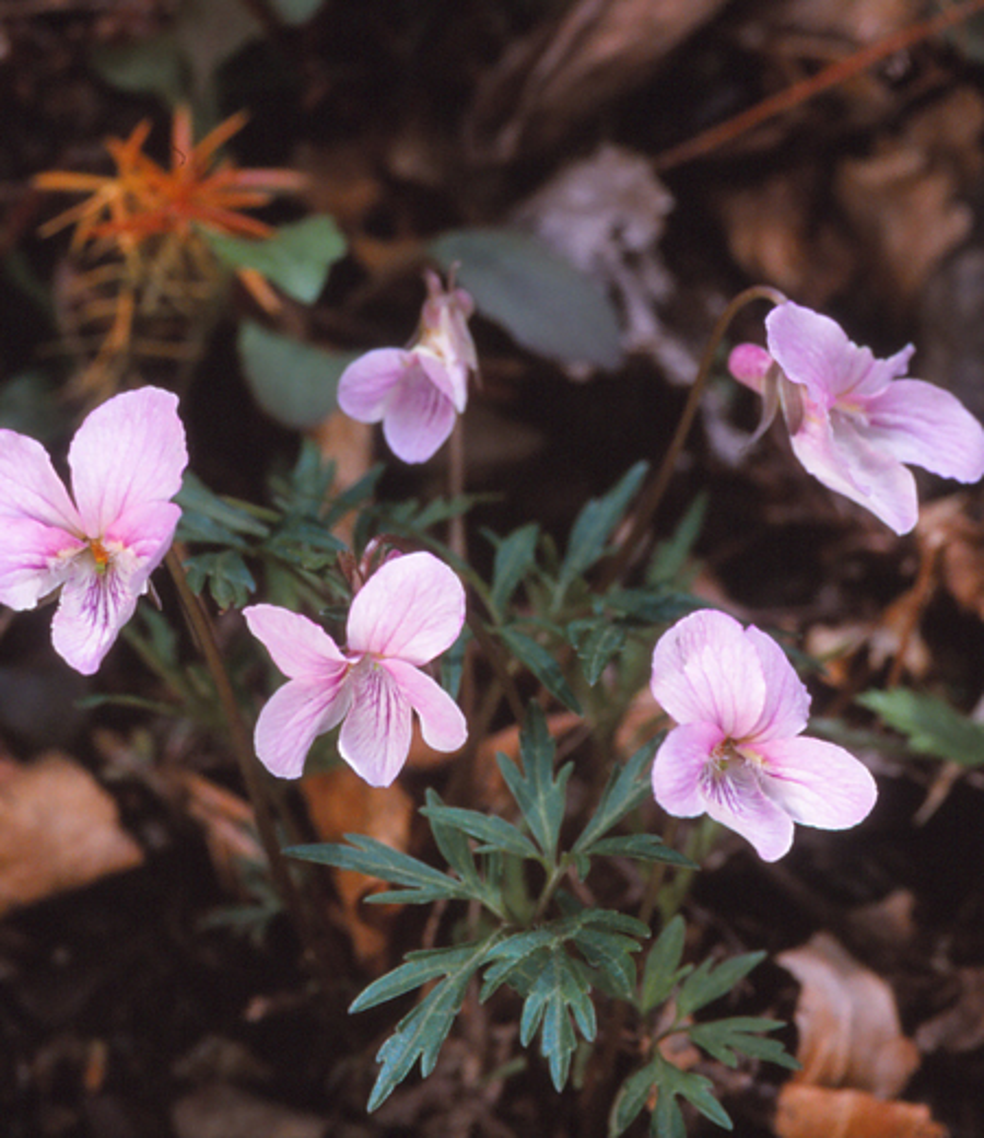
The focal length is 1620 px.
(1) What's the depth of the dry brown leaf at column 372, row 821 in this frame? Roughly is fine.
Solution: About 187 millimetres
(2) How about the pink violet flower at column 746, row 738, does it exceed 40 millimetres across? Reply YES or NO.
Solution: NO
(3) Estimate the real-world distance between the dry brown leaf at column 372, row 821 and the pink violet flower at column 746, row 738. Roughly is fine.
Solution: About 59 millimetres
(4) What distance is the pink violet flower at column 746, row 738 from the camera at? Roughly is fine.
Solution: About 143 millimetres
